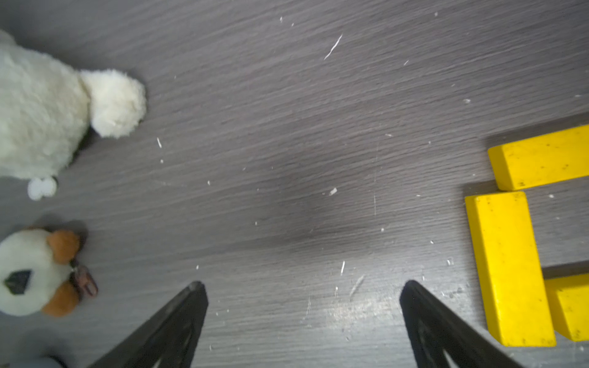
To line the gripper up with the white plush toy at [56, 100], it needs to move 204mm to the left.
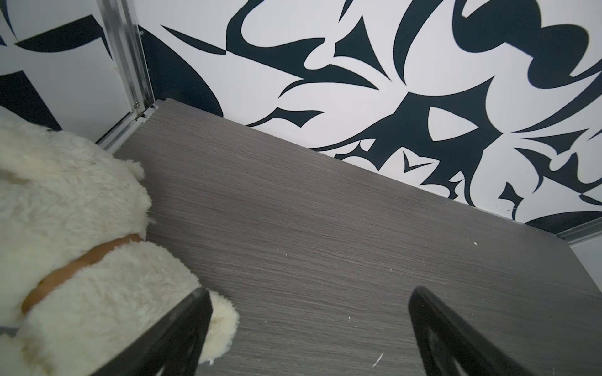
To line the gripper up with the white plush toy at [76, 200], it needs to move 198mm to the left.
